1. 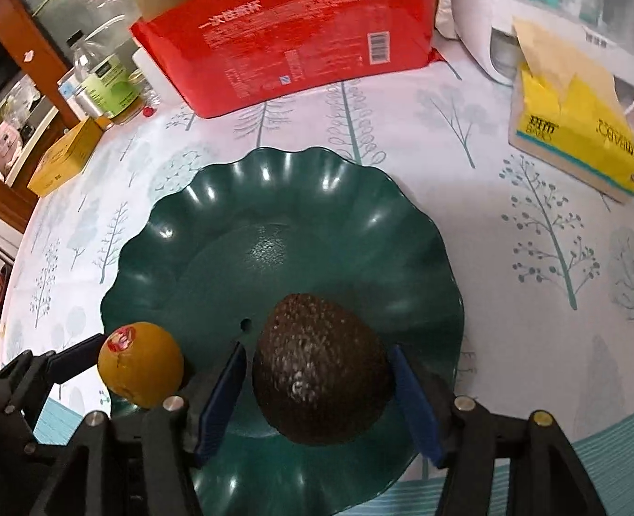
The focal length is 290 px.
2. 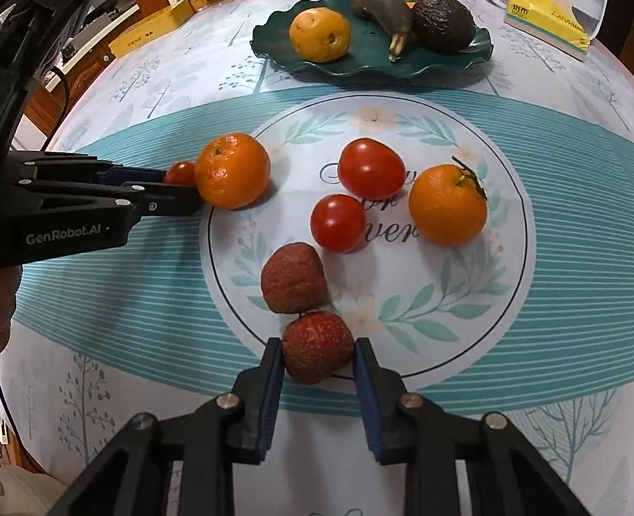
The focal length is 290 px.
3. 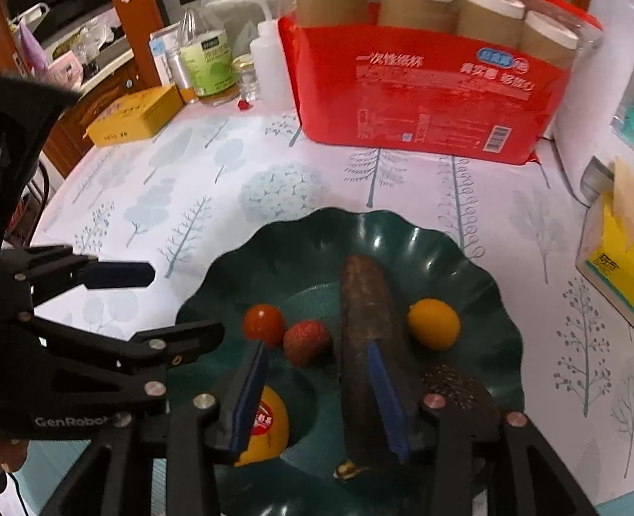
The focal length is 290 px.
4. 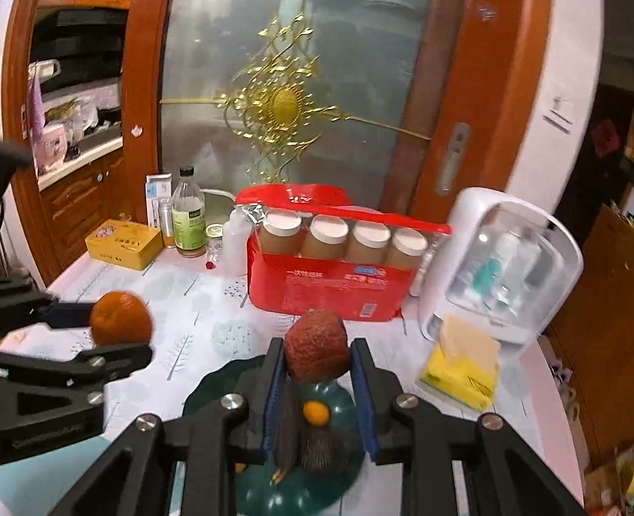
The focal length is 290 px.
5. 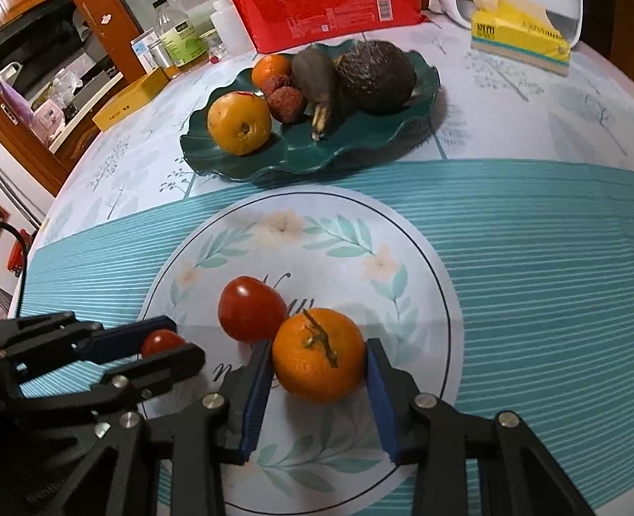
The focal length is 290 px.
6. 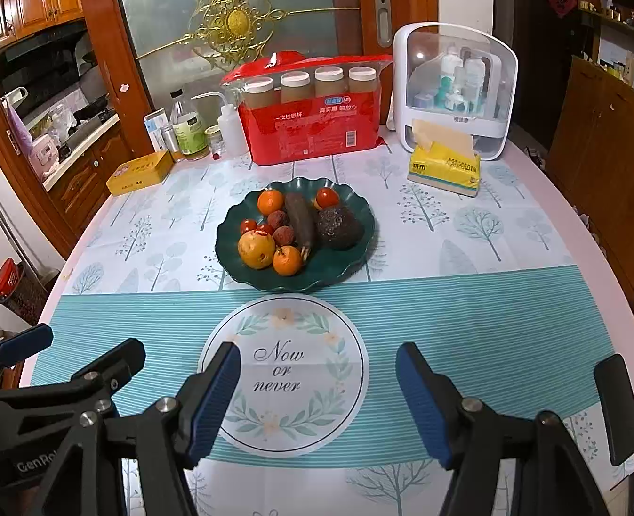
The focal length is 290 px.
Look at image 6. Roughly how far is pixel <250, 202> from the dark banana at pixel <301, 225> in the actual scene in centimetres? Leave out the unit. 14.7
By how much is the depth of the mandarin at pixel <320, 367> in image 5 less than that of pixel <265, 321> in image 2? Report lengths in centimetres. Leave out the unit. 4.0
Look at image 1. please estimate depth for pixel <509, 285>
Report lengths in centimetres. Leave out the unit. 15.0
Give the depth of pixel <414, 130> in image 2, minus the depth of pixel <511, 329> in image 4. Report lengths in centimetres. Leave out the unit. -24.7
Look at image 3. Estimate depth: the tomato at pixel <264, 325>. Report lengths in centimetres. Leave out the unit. 18.2
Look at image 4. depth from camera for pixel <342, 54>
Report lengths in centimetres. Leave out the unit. 45.2
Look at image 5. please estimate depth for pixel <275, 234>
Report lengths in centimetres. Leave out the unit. 17.9
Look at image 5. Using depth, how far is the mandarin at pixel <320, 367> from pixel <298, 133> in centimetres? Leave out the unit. 18.6
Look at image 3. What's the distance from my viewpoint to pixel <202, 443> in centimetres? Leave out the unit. 6.0
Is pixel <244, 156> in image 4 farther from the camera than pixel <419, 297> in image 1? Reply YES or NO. YES
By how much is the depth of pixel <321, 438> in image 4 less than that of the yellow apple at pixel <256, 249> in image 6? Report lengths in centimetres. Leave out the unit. 8.7
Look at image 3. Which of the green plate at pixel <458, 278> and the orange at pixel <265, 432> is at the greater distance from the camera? green plate
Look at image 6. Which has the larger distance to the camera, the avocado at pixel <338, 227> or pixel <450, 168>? pixel <450, 168>
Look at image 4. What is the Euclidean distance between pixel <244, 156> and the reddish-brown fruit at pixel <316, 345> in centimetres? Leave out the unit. 58.0
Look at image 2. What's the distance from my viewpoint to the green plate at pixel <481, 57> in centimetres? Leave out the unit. 17.4
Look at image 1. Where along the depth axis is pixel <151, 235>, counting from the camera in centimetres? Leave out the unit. 19.9
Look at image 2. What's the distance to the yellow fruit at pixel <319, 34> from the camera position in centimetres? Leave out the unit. 18.0
